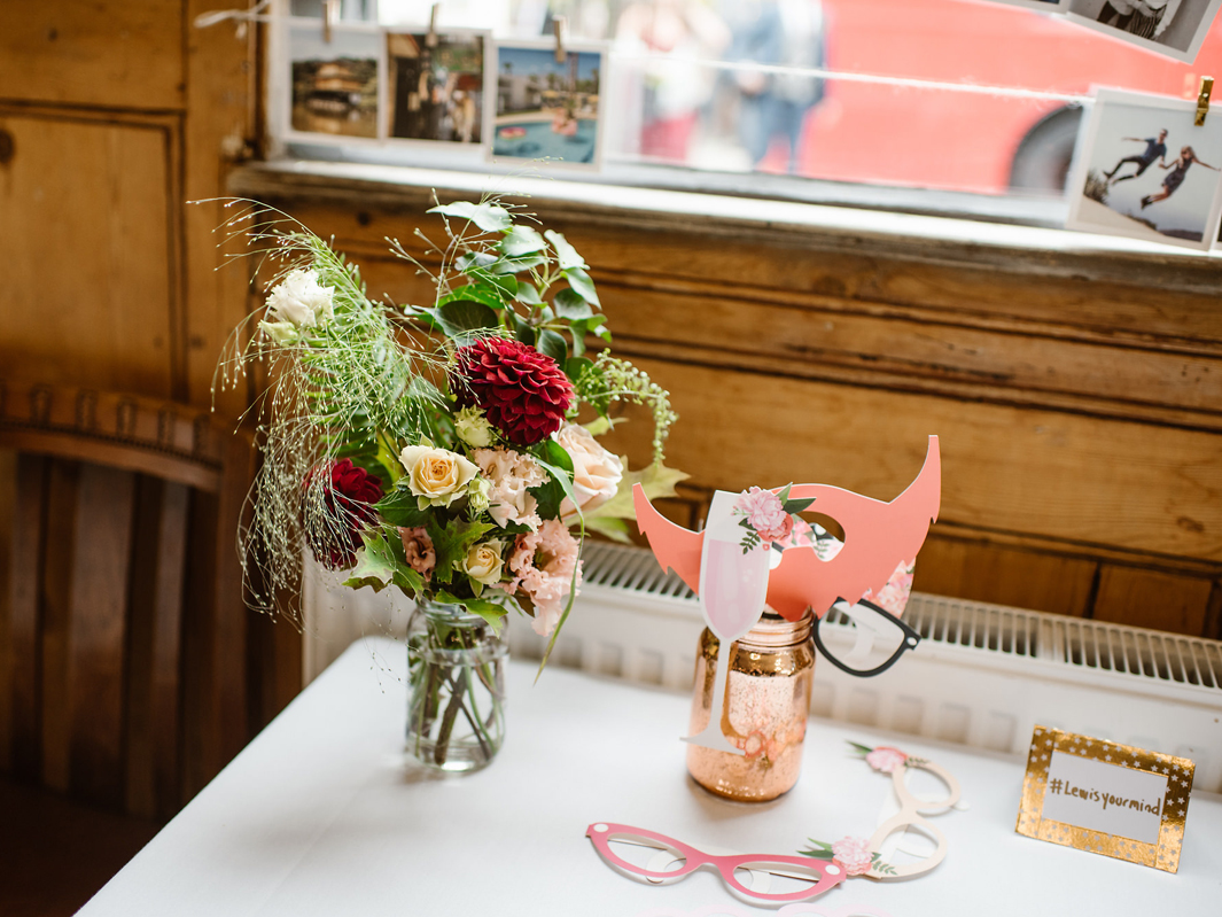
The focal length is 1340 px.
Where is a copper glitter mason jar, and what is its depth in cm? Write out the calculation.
Position in the image: (755, 709)
Edge pixels: (734, 800), (776, 616)
Apparent size = sqrt((776 - 734)**2 + (800 - 616)**2) = 189 px
Actual size ~ 13.1 cm
Distance = focal length * actual size / apparent size = 1340 * 13.1 / 189 = 92.9 cm
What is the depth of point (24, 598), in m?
1.244
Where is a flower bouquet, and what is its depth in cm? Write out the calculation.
Position in the image: (442, 447)
Edge pixels: (429, 211), (479, 764)
Apparent size = sqrt((479 - 429)**2 + (764 - 211)**2) = 555 px
Actual size ~ 37.2 cm
Distance = focal length * actual size / apparent size = 1340 * 37.2 / 555 = 89.8 cm
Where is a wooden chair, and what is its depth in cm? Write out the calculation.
Position in the image: (115, 589)
Edge pixels: (91, 391), (144, 813)
Apparent size = sqrt((144 - 91)**2 + (813 - 391)**2) = 425 px
Actual size ~ 39.4 cm
Distance = focal length * actual size / apparent size = 1340 * 39.4 / 425 = 124.2 cm
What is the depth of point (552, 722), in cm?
104.8
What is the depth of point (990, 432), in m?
1.079
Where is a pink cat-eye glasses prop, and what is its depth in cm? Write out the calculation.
Position in the image: (718, 864)
Edge pixels: (591, 842), (839, 881)
Apparent size = sqrt((839 - 591)**2 + (881 - 842)**2) = 251 px
Actual size ~ 16.7 cm
Distance = focal length * actual size / apparent size = 1340 * 16.7 / 251 = 89.2 cm
